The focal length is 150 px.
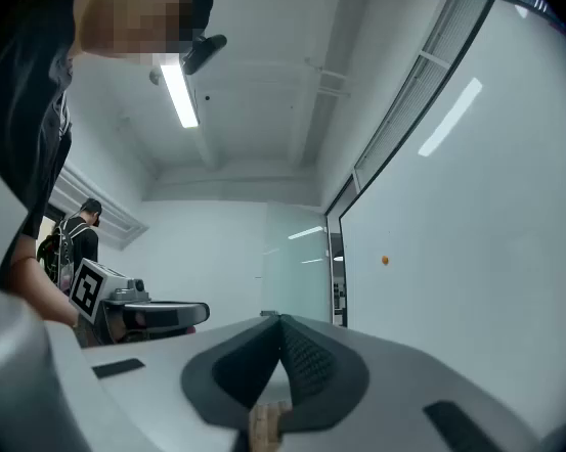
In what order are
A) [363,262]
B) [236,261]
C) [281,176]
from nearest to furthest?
1. [363,262]
2. [236,261]
3. [281,176]

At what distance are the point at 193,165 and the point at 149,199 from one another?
1045mm

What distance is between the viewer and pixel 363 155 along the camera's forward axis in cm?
124.8

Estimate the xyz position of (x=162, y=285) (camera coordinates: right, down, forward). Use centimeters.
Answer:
(-170.0, 81.3, 172.8)

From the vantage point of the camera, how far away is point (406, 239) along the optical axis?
434 millimetres

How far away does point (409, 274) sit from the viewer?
15.79 inches

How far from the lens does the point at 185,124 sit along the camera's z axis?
134.4 cm

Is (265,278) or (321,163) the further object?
(321,163)

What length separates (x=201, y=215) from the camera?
2130mm

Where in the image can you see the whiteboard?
(481, 232)

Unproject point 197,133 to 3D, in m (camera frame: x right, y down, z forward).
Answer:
(-1.166, -1.297, 1.810)

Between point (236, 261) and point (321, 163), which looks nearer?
point (236, 261)

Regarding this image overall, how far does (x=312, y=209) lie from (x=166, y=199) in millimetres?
2498

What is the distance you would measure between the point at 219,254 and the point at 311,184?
1943mm

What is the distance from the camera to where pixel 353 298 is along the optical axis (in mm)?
736

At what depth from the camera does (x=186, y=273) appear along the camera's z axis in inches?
72.18

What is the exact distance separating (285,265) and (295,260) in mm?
153

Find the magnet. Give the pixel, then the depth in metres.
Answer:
(386,260), 0.528 metres

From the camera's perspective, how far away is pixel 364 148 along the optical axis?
1189 millimetres
